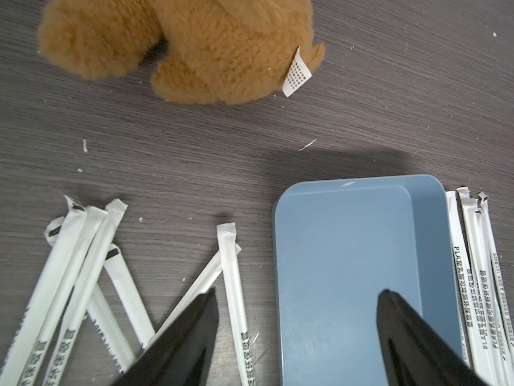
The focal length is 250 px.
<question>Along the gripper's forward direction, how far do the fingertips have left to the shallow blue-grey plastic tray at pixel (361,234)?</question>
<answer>About 14.1 cm.</answer>
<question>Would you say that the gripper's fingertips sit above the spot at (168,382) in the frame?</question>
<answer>Yes.</answer>
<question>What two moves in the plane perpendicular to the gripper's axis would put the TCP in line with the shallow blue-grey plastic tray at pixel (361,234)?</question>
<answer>7.5 cm right / 8.6 cm down.</answer>
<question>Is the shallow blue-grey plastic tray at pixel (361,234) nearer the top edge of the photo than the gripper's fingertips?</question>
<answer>Yes.</answer>
